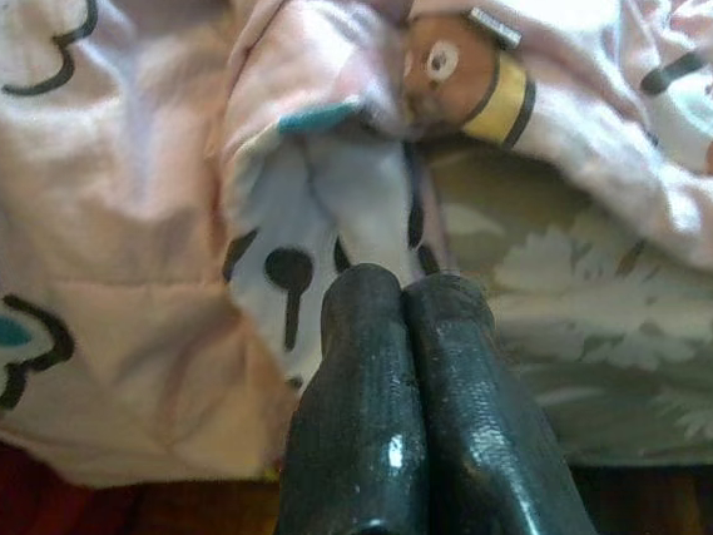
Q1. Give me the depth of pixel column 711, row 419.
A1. Approximately 11 inches

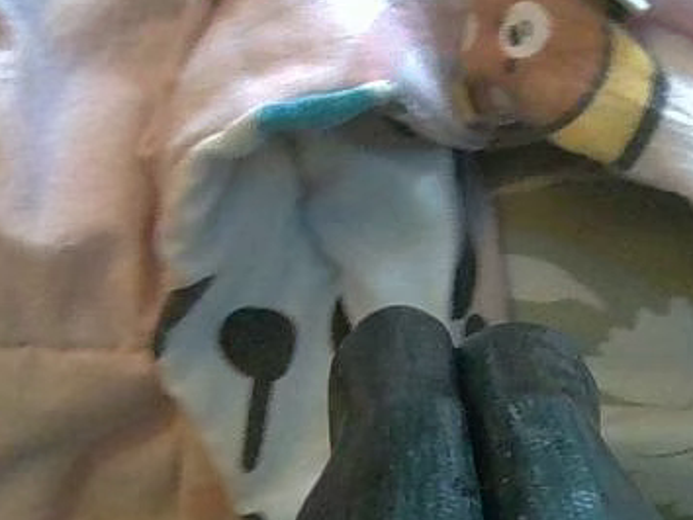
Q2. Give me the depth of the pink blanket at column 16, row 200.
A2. Approximately 8 inches

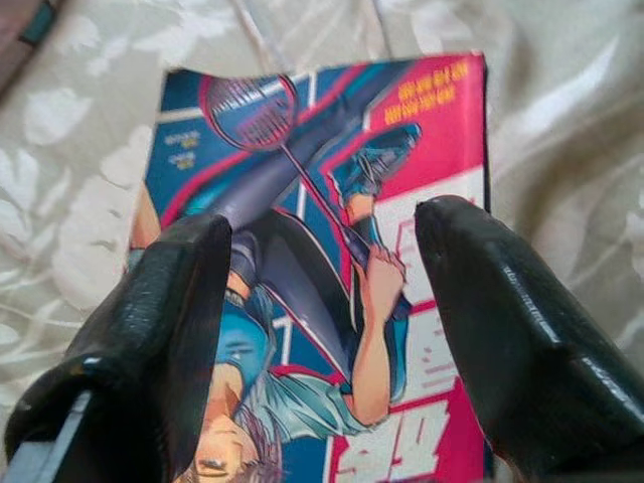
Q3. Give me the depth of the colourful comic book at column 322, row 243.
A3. Approximately 6 inches

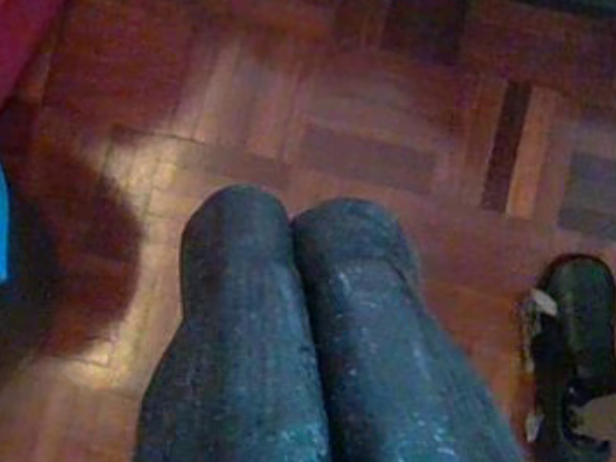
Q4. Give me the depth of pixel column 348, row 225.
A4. Approximately 3 inches

